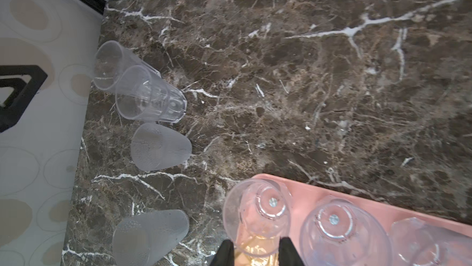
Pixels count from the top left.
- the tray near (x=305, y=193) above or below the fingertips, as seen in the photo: above
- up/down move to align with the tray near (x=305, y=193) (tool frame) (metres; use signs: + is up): -0.095
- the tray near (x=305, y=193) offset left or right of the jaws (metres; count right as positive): 0.077
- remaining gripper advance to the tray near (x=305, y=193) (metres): 0.149
